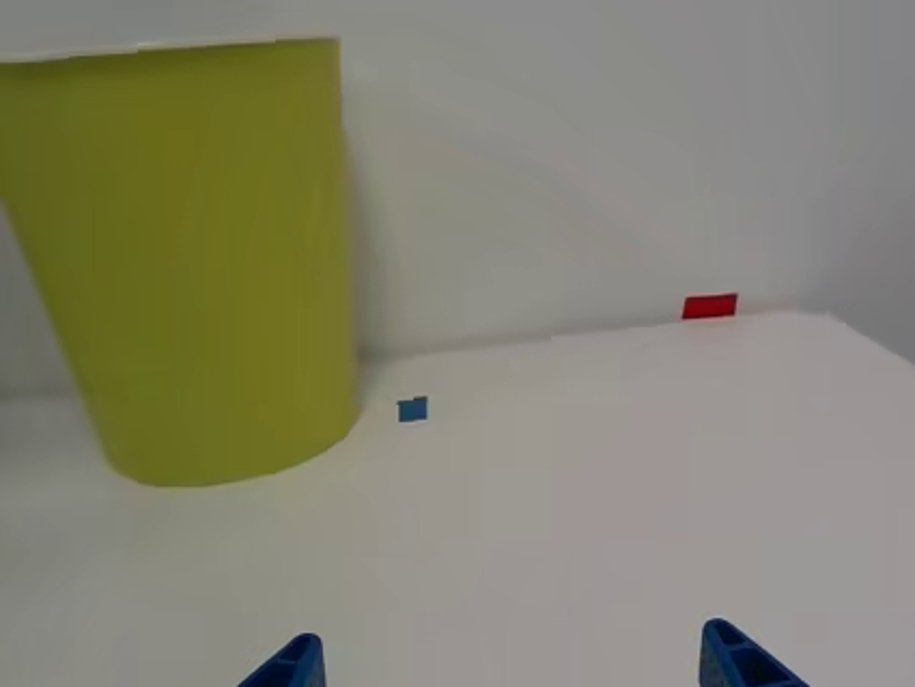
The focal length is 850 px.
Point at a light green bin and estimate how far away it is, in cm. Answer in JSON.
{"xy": [199, 255], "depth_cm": 41.9}
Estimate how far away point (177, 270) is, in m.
0.42
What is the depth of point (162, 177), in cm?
39.7
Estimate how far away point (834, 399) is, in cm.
52.2
